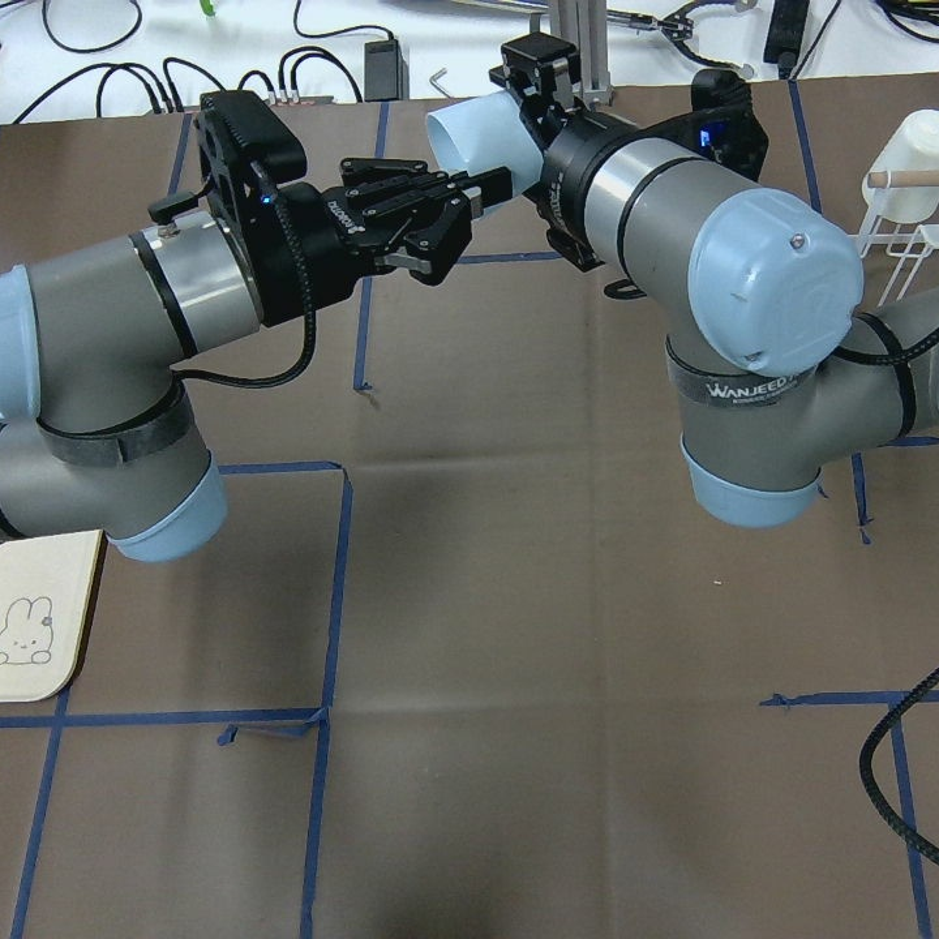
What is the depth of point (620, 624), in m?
0.814
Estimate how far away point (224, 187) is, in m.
0.491
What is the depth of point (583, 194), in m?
0.513
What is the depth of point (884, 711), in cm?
77.5
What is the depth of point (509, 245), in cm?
99.2
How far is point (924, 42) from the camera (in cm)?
118.9
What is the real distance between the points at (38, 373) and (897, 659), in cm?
67.5
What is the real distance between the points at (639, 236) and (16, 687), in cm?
72.0
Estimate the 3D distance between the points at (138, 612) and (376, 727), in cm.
25.6
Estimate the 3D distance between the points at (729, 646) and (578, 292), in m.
0.400
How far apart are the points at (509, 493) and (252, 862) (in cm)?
38.1
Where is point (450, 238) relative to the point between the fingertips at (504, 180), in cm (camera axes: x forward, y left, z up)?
-5.6, 2.8, -5.3
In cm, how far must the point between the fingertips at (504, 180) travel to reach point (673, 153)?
17.3
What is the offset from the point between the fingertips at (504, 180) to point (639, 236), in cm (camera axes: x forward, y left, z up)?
-15.8, -8.0, -7.8
